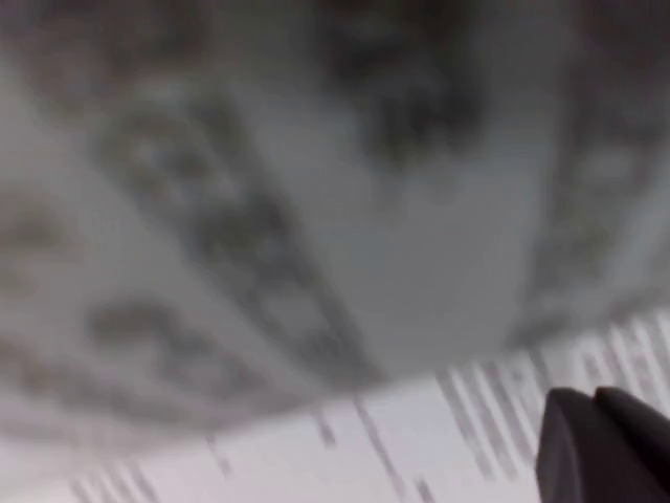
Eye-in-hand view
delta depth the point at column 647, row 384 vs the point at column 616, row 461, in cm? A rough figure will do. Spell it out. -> Five centimetres.
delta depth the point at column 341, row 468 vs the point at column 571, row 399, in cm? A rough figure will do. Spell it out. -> Three centimetres.
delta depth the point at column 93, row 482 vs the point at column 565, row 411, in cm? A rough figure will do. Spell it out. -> Four centimetres.
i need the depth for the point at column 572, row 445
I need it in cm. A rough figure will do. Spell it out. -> Ten centimetres.
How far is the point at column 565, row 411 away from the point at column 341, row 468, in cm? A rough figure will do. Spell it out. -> Six centimetres.
